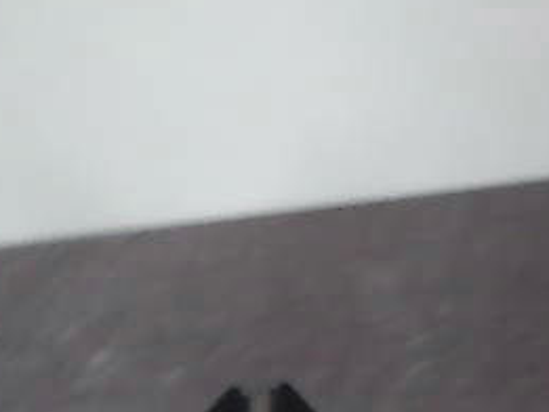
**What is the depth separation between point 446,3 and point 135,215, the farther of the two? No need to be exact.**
Roughly 8 inches

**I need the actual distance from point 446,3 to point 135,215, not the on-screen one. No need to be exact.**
Roughly 15 inches

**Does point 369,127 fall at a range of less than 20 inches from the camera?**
No

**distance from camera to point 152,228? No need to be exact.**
Roughly 36 inches

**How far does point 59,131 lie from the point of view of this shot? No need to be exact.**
Roughly 35 inches

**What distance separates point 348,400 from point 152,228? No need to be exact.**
Roughly 14 inches

